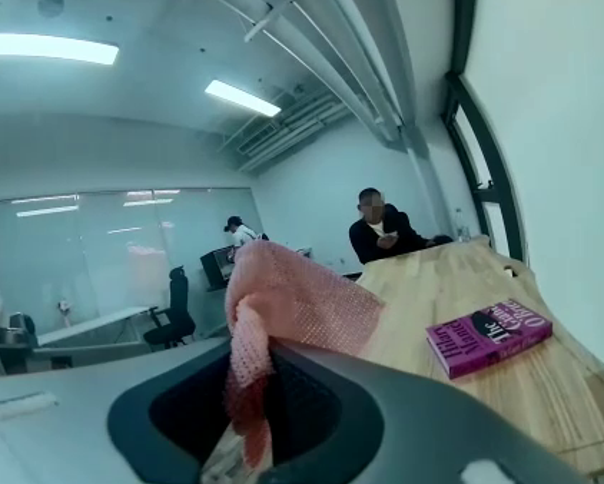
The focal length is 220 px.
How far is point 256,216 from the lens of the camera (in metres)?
4.441

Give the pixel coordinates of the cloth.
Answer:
[285, 305]

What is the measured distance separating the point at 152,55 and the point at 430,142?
3.087 m

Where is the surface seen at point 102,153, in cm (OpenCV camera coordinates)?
(-262.9, -120.1, 196.7)

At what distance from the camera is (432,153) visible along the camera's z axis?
81.94 inches

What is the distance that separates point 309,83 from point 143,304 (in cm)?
398.1

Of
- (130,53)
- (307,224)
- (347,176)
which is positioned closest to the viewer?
(130,53)

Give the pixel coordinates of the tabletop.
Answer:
[536, 391]

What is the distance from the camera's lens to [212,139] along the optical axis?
3766 millimetres

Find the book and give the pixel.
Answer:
(488,335)

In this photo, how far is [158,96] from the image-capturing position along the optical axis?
2066mm

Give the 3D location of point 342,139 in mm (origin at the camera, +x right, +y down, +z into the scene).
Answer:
(743, -1725, 3508)

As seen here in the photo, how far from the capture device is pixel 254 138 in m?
3.663

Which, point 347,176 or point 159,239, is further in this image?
point 347,176

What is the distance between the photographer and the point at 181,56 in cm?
164.4

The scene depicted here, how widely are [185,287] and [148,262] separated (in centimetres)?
71.1

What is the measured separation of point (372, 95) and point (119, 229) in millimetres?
3178

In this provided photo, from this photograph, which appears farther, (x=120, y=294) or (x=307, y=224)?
(x=307, y=224)

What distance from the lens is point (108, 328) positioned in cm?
170.5

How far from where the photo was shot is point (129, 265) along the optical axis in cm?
214.9
